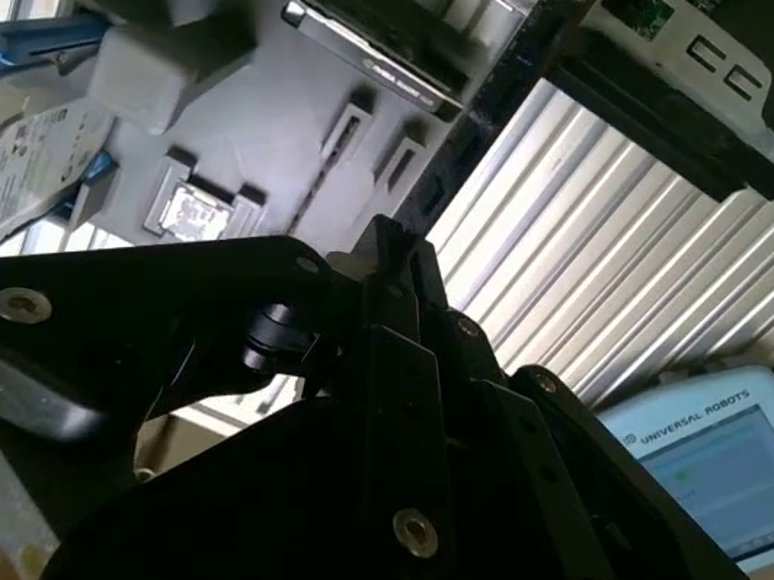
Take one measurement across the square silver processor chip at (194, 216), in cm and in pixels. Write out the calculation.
Actual span ≈ 3.7 cm
Edges: (167, 203), (223, 231)
Apparent span = √((223 − 167)² + (231 − 203)²) = 63 px
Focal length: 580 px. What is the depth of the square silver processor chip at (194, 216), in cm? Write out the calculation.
Depth = focal length × actual span / apparent span = 580 × 3.7 / 63 = 34.1 cm
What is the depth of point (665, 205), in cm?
36.4
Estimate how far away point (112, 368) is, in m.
0.070
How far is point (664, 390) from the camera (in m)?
0.401
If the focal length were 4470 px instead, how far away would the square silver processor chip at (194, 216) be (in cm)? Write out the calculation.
Depth = focal length × actual span / apparent span = 4470 × 3.7 / 63 = 262.5 cm
